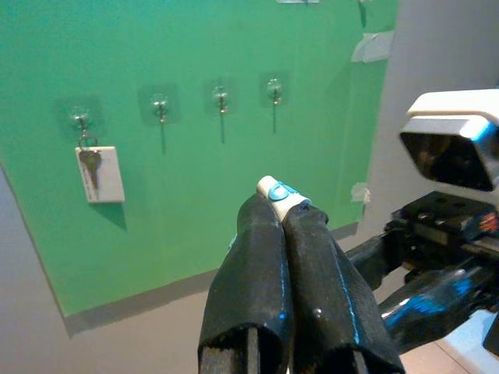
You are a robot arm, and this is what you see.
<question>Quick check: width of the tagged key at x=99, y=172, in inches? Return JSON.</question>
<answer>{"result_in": 2}</answer>
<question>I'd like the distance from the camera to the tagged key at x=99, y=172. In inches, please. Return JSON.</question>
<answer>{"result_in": 16}</answer>
